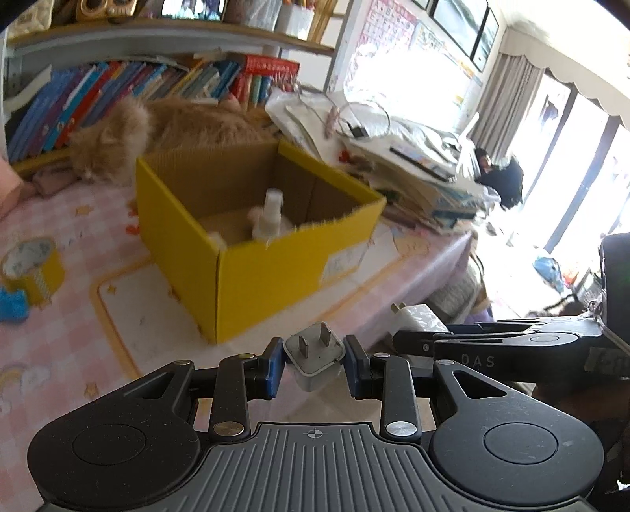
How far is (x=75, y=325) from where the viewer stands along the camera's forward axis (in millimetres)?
228

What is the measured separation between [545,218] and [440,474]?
14.004 ft

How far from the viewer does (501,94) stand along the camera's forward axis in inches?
105.19

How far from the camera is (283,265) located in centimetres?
26.8

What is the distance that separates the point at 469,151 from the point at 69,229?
2982mm

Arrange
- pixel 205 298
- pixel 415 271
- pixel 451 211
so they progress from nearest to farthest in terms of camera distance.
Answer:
pixel 205 298
pixel 415 271
pixel 451 211

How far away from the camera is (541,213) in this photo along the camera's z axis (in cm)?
301.7

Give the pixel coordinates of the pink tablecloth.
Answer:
(59, 347)

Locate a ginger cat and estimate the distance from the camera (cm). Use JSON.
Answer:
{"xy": [158, 130], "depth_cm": 44.3}

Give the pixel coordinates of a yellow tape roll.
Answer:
(32, 268)

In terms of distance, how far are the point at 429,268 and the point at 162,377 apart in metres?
0.48

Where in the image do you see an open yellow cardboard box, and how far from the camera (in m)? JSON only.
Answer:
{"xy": [252, 272], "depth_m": 0.239}

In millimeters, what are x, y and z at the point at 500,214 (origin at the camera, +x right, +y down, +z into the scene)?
(1656, -521, 2259)

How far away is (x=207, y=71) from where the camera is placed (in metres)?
0.60

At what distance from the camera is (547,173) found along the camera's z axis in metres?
2.81

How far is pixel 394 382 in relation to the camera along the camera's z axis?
82 mm

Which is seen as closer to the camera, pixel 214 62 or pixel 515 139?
pixel 214 62

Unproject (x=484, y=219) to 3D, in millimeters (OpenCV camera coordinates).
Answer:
(1138, -358, 1756)

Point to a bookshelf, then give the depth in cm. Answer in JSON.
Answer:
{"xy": [138, 87], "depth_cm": 49.0}

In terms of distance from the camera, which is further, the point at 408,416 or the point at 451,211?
the point at 451,211

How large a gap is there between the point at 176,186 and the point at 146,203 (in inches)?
2.77

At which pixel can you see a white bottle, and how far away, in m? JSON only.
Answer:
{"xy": [272, 215], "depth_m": 0.287}

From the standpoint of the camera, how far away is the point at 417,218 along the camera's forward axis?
607 mm
